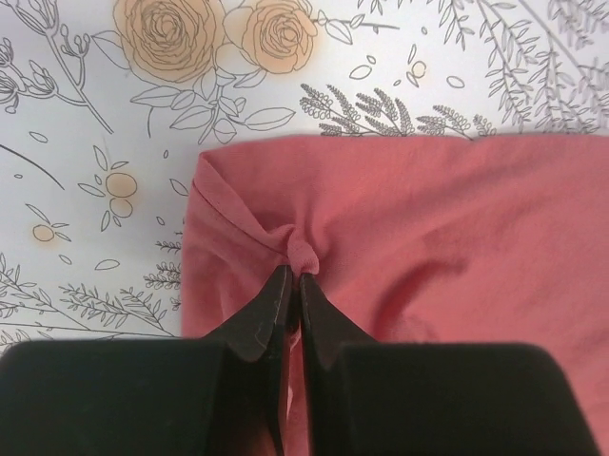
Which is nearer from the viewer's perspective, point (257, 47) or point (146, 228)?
point (257, 47)

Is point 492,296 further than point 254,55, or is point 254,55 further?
point 492,296

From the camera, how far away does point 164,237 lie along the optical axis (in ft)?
0.545

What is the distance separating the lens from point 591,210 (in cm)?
17.0

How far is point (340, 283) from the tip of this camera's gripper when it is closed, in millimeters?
28

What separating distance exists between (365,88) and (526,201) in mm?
88

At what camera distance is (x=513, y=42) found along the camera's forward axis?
0.147 m

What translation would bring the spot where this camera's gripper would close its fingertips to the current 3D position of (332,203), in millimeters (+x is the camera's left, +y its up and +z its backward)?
(-16, 30, -9)

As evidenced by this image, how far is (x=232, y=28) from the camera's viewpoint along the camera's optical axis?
0.139 metres

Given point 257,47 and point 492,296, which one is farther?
point 492,296

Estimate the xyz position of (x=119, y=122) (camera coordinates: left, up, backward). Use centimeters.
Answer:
(7.1, 4.4, -14.8)

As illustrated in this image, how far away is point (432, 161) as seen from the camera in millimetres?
157

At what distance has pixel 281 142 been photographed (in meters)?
0.153

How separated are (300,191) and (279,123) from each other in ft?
0.096

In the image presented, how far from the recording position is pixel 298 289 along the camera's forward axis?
123mm

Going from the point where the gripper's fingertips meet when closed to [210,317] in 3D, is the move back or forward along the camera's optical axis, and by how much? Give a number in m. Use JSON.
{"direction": "forward", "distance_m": 0.022}

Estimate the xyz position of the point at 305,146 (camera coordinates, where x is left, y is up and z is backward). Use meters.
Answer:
(-0.004, 0.035, -0.153)

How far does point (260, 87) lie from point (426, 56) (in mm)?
67

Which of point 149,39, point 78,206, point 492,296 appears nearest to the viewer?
point 149,39

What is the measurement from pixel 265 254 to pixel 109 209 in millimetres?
70

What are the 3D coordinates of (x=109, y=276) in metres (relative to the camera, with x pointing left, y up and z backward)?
(0.086, -0.021, -0.171)

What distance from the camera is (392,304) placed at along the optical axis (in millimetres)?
177

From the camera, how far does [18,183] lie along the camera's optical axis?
15.4 centimetres

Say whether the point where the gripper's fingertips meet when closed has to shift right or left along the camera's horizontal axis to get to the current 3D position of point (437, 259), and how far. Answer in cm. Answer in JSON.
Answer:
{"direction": "right", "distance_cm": 6.6}

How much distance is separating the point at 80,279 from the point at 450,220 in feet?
0.557

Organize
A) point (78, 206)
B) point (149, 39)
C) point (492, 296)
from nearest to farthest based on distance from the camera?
1. point (149, 39)
2. point (78, 206)
3. point (492, 296)

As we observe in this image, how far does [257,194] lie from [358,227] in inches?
1.78
